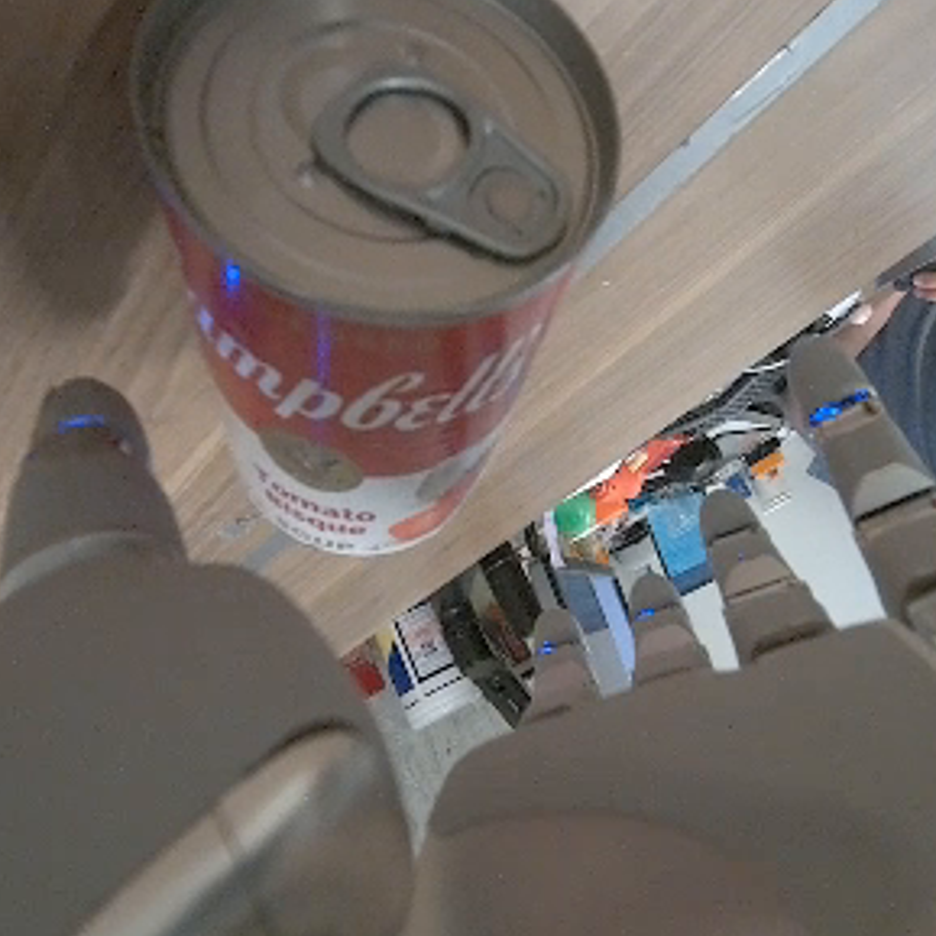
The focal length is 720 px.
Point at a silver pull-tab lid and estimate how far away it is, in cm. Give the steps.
Position in the image: (412, 147)
Edges: (329, 104), (564, 222)
Span in the image = √((564 - 329)² + (222 - 104)²) = 263 px
True span ≈ 3.6 cm
Distance = focal length · true span / span in the image = 720 · 3.6 / 263 = 9.9 cm
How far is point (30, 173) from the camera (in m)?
0.12
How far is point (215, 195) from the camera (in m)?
0.10
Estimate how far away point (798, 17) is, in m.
0.18
